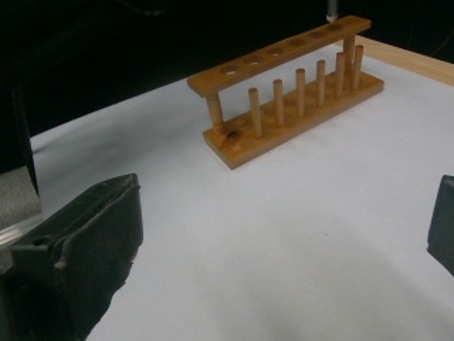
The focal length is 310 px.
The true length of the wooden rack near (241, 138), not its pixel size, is 0.195 meters.
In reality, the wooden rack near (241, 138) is 0.106 meters wide.
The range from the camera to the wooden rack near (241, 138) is 0.351 meters.
